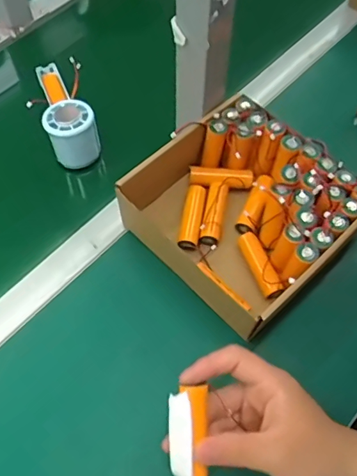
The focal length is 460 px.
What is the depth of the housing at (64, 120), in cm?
55.0
